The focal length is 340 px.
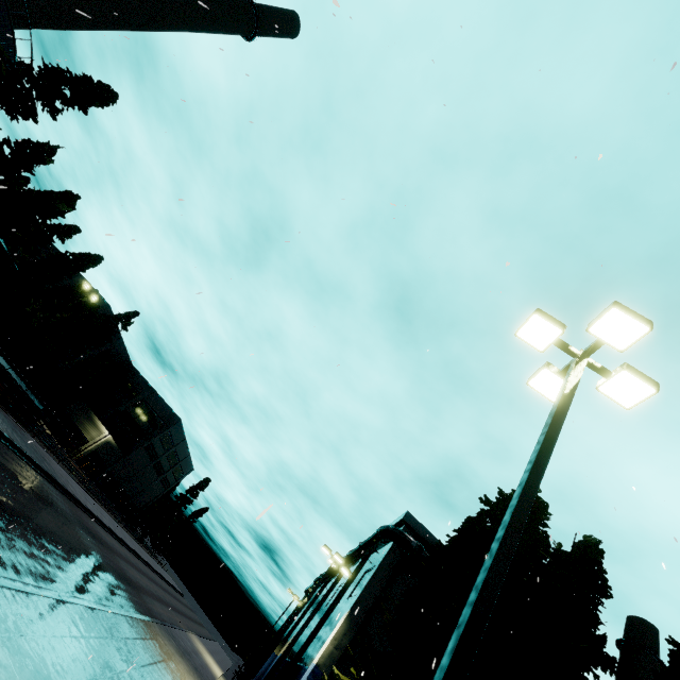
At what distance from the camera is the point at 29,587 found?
8.81m

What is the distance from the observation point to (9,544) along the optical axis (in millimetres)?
10445

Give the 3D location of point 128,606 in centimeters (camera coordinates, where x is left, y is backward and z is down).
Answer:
(1226, -1967, 1540)

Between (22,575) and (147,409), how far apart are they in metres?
57.9

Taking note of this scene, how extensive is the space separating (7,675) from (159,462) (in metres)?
68.8

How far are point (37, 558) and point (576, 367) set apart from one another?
17.4m

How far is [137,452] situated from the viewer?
5759cm

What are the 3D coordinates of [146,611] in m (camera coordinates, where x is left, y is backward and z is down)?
(13.50, -23.67, 18.90)

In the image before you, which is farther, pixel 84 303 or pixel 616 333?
pixel 84 303

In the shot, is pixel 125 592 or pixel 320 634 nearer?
pixel 125 592

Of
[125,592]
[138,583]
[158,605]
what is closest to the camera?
[125,592]

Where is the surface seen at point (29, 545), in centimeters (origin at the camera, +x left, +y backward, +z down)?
(1090, -1193, 721)

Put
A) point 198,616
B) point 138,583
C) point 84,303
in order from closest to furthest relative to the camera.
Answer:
point 138,583 < point 84,303 < point 198,616

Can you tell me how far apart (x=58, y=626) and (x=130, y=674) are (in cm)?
443

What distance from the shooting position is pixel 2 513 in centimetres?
1167

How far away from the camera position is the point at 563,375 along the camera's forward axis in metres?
7.03

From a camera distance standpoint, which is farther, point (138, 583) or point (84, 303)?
point (84, 303)

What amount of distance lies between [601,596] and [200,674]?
89.8 ft

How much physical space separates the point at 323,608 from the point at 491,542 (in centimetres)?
3035

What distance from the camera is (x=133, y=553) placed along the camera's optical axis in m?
41.1

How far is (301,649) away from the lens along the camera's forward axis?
2742 centimetres

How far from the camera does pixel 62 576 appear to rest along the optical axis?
12.9m

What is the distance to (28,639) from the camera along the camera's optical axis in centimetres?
720
